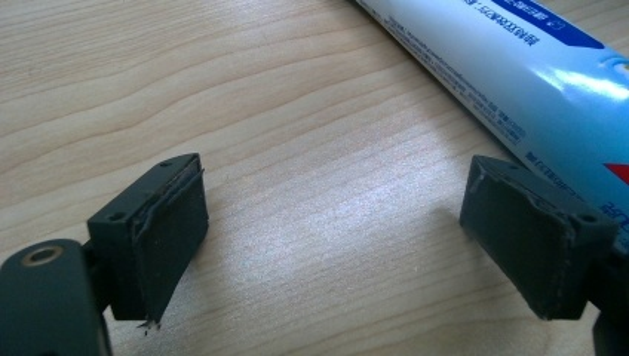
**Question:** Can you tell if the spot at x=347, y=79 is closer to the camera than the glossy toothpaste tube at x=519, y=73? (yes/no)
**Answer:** No

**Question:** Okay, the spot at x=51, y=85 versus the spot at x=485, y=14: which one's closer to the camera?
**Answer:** spot at x=485, y=14

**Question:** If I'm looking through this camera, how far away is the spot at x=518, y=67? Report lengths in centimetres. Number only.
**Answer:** 9.7

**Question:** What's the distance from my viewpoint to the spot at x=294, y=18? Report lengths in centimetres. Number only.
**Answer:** 14.1

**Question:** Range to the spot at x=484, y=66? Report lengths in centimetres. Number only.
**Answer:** 10.3

